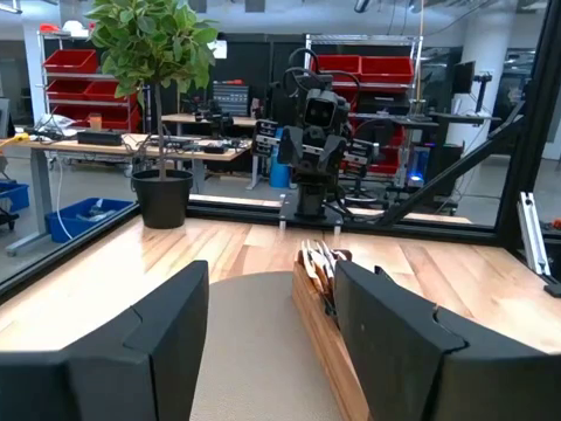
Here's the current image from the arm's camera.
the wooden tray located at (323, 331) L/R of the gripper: right
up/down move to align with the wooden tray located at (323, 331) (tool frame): down by 18.1 centimetres
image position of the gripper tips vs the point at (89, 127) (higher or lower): lower
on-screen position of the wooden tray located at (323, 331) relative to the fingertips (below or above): below
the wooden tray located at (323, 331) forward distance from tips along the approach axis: 21.4 centimetres
